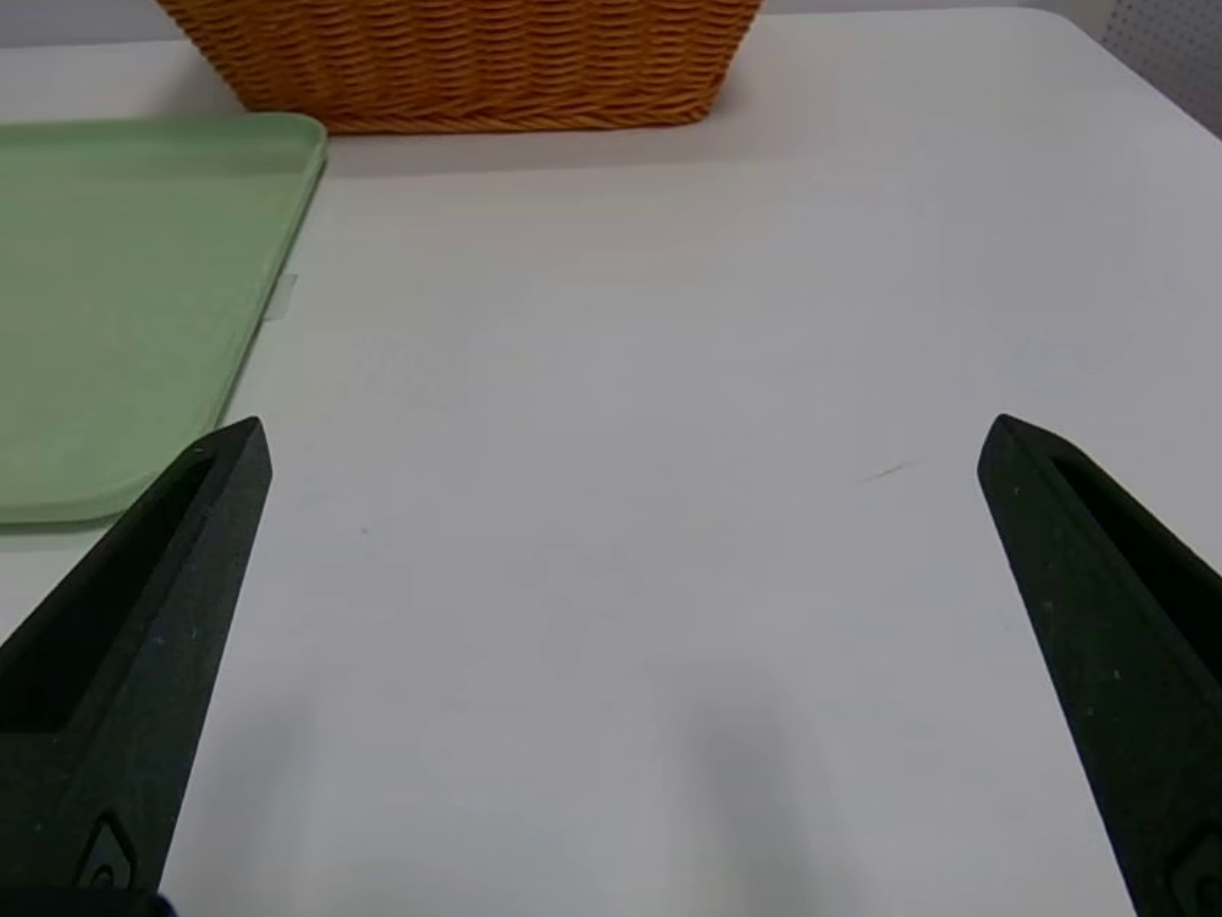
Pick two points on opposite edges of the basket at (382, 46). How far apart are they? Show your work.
Real size: about 23.9 cm
Edges: (198, 47), (737, 47)
Apparent size = 737 - 198 = 539 px
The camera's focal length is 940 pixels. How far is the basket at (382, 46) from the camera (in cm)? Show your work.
Distance = focal length * real size / apparent size = 940 * 23.9 / 539 = 41.7 cm
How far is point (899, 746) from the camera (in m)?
0.194
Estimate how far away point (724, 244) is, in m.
0.363
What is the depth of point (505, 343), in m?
0.315
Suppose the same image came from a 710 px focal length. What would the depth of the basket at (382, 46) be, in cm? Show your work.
Distance = focal length * real size / apparent size = 710 * 23.9 / 539 = 31.5 cm
